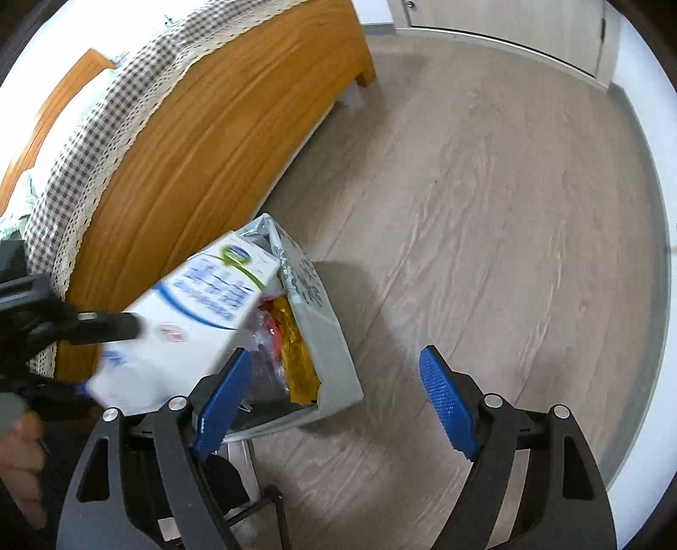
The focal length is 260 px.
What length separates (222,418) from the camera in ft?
0.261

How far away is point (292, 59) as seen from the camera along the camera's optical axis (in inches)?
15.14

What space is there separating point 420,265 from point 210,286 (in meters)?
0.349

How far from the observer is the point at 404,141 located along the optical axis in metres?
0.526

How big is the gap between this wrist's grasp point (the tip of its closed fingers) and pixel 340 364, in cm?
21.7

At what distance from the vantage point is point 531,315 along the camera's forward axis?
340 mm

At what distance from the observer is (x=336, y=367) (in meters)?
0.309

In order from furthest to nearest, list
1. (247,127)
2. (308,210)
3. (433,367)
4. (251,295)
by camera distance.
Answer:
(308,210) > (247,127) > (251,295) > (433,367)

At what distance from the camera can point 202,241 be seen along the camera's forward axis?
0.441 metres

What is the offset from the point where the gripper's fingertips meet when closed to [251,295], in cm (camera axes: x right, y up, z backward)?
(-7.1, 2.5, -7.7)

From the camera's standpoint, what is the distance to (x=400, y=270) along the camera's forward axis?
0.445 meters

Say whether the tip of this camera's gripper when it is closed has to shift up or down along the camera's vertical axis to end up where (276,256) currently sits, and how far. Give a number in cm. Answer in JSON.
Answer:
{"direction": "up", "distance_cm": 6.5}

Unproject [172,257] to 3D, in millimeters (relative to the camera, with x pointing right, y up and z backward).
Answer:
(-290, 41, -393)

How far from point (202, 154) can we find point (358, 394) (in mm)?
464

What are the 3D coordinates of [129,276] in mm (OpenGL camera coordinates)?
(-339, 7, -326)

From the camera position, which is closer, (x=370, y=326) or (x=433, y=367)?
(x=433, y=367)

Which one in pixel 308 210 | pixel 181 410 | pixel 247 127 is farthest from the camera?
pixel 308 210

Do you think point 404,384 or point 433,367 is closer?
point 433,367

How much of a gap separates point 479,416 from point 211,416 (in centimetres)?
9.0

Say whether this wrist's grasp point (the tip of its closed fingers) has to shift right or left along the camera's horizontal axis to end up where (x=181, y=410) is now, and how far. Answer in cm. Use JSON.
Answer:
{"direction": "left", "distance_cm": 5.2}

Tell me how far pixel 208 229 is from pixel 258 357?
10.15 inches

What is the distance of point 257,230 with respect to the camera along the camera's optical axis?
330 mm

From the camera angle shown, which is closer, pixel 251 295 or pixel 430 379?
pixel 430 379

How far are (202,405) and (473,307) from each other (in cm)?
41.2

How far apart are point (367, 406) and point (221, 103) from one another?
1.859 ft

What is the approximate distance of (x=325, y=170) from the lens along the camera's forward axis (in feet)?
1.876

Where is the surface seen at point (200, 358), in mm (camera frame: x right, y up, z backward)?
(-79, -46, -132)
